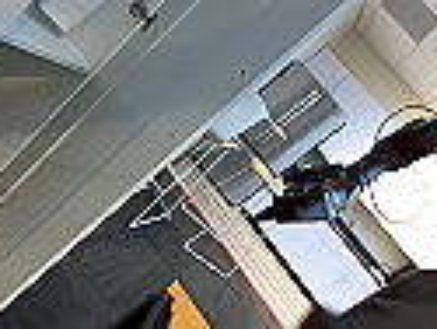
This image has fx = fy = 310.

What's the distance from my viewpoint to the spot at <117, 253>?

169 centimetres

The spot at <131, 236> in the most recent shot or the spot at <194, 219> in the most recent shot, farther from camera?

The spot at <194, 219> in the most recent shot

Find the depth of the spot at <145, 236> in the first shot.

202 centimetres

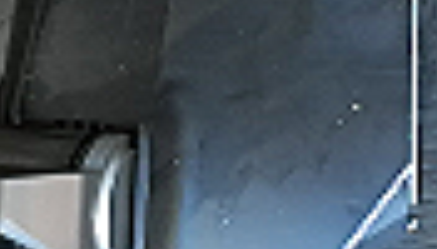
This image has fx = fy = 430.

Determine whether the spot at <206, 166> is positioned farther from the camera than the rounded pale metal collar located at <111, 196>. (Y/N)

Y

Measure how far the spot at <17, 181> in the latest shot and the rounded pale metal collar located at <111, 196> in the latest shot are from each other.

10 centimetres

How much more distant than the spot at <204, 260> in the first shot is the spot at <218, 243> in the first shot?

44 centimetres

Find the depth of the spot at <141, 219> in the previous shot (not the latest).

213 centimetres

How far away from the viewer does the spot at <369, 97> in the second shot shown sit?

40 centimetres

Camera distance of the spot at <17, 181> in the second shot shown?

28 centimetres

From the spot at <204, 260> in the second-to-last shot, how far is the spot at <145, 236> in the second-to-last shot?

59 centimetres

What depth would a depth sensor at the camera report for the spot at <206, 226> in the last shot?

42 centimetres

